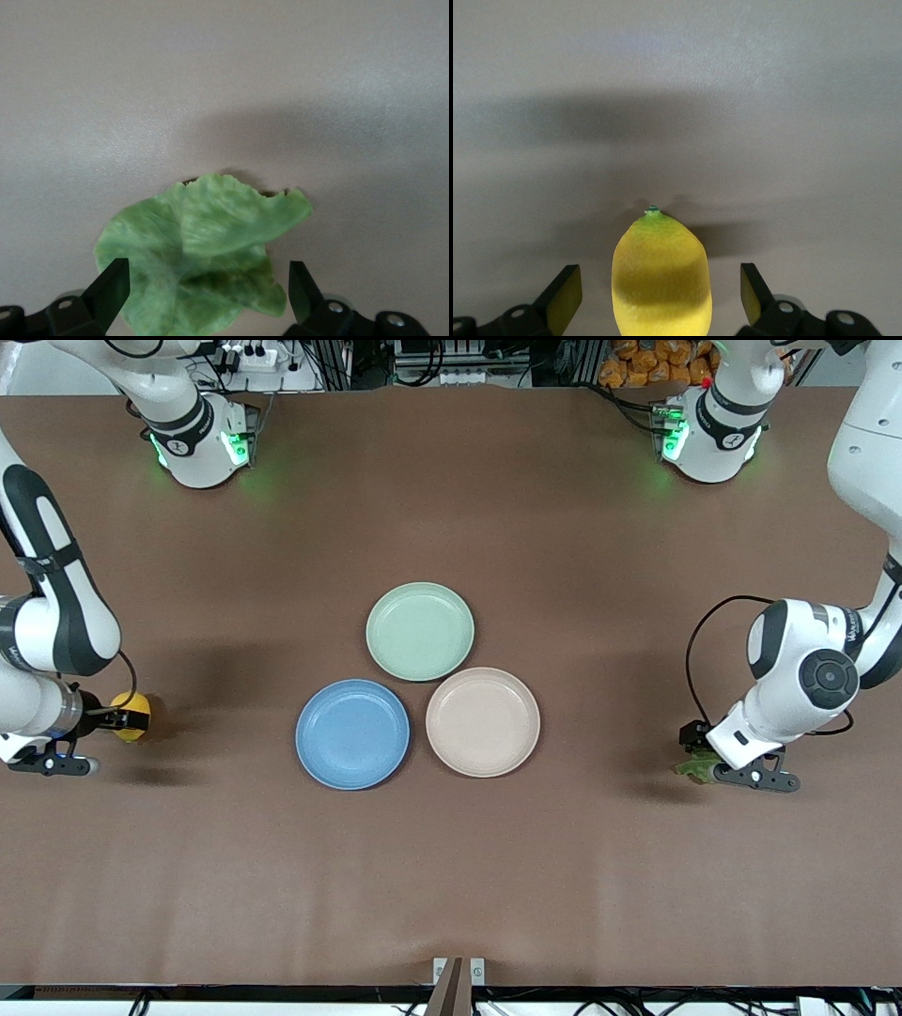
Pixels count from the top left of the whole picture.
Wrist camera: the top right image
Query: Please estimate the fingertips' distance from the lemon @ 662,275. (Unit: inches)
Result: The separation between the fingertips and the lemon @ 662,275 measures 0.9 inches.
